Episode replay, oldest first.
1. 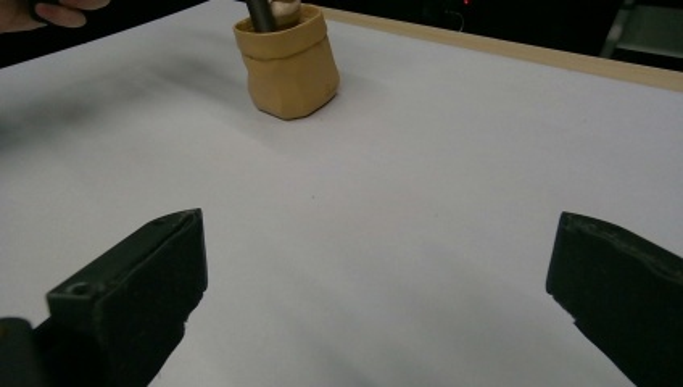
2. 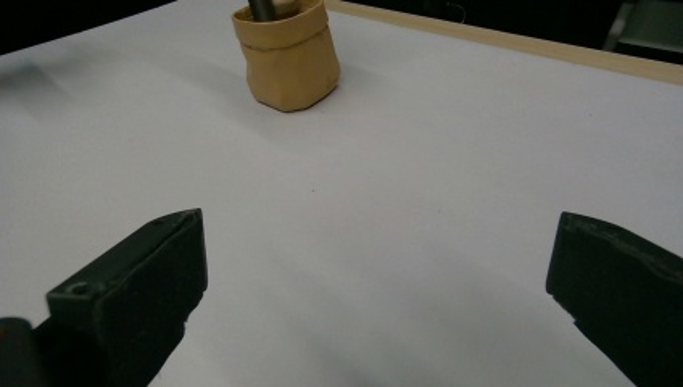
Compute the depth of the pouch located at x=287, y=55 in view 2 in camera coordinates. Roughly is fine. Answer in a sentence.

Relative to the camera, the pouch located at x=287, y=55 in view 2 sits at a depth of 28 cm.

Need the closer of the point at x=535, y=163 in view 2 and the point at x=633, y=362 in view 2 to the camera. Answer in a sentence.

Between the point at x=535, y=163 in view 2 and the point at x=633, y=362 in view 2, the lens is nearest to the point at x=633, y=362 in view 2.

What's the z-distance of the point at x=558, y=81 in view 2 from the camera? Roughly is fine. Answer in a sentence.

Measured from the camera, the point at x=558, y=81 in view 2 is 30 cm away.

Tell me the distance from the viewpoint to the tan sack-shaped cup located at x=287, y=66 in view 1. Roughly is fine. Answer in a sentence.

Looking through the camera, the tan sack-shaped cup located at x=287, y=66 in view 1 is about 28 cm away.

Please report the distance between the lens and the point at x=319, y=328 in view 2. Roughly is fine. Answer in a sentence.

Measured from the camera, the point at x=319, y=328 in view 2 is 17 cm away.

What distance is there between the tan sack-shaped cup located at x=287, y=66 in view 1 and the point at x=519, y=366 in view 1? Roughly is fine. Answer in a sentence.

The straight-line distance between the tan sack-shaped cup located at x=287, y=66 in view 1 and the point at x=519, y=366 in view 1 is 25 cm.

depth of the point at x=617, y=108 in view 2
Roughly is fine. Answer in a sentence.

The distance from the camera to the point at x=617, y=108 in view 2 is 27 cm.

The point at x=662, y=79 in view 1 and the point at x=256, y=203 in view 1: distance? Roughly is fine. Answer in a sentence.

The point at x=662, y=79 in view 1 and the point at x=256, y=203 in view 1 sit about 36 cm from each other.

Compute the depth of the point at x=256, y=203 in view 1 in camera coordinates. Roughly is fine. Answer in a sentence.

The point at x=256, y=203 in view 1 has a depth from the camera of 24 cm.

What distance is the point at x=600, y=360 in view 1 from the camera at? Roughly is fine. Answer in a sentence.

The range from the camera to the point at x=600, y=360 in view 1 is 15 cm.

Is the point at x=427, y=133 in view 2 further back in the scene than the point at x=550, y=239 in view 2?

yes

